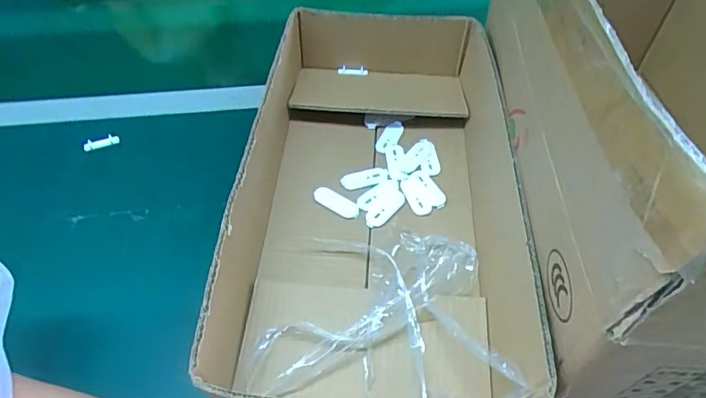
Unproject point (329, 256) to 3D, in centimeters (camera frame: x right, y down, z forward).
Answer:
(-2.2, 5.3, 44.3)

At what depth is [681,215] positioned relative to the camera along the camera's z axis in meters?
0.186

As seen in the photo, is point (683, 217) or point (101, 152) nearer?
point (683, 217)

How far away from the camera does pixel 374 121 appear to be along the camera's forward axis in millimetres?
546

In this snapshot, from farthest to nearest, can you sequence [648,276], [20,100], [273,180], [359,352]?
[20,100] → [273,180] → [359,352] → [648,276]

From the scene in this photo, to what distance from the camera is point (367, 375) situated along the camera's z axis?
364 mm

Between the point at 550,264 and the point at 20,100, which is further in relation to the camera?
the point at 20,100

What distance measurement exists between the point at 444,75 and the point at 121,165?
40.4 cm

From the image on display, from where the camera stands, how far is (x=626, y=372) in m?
0.271

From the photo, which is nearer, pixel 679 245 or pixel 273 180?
pixel 679 245

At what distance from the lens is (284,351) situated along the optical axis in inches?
14.72

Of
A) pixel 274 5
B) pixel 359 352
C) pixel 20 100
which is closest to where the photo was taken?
pixel 359 352

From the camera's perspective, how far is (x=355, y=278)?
0.418 m

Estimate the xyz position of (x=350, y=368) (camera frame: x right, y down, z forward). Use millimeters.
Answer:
(-2, 131, 369)

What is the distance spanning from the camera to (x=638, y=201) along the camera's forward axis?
0.209 meters

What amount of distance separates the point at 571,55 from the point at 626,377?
192mm

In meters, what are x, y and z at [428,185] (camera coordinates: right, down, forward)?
(0.078, -0.014, 0.493)

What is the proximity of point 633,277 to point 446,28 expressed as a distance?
40.7 centimetres

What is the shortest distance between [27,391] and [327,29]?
1.450ft

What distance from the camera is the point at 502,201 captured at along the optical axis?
2.132ft

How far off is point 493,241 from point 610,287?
0.464m

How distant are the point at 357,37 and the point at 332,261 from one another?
0.893ft

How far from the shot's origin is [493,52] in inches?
19.69
